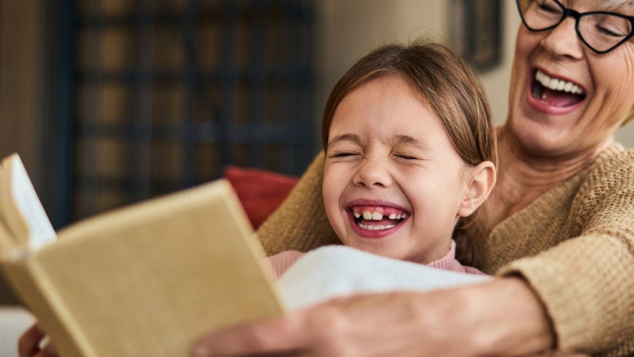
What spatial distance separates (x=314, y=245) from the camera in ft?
4.47

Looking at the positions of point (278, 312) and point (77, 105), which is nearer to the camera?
point (278, 312)

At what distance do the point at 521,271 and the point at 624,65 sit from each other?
2.02ft

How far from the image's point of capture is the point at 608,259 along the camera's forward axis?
87 cm

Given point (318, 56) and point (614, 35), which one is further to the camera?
point (318, 56)

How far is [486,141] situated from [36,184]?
3.64 metres

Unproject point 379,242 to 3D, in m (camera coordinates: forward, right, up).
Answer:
(1.13, 0.08, -0.08)

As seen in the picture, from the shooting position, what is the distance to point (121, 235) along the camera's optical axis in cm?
60

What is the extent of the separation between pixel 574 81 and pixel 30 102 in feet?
14.2

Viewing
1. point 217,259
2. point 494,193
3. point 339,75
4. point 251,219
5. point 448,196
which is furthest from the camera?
point 339,75

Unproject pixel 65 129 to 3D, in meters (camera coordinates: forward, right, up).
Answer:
(4.23, -1.23, 0.24)

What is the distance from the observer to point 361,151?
1.16m

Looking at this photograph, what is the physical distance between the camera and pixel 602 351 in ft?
3.01

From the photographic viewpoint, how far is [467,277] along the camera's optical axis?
0.82 metres

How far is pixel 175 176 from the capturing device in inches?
198

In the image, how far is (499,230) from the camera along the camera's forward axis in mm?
1320

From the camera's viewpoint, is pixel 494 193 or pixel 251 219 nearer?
pixel 494 193

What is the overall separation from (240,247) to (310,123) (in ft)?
12.6

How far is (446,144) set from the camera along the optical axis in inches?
45.9

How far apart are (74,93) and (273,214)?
3.12 meters

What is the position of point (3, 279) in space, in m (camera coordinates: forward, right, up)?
(5.08, -1.84, -0.59)

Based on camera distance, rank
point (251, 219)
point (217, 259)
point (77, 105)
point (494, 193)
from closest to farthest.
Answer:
point (217, 259)
point (494, 193)
point (251, 219)
point (77, 105)

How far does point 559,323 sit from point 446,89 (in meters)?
0.47
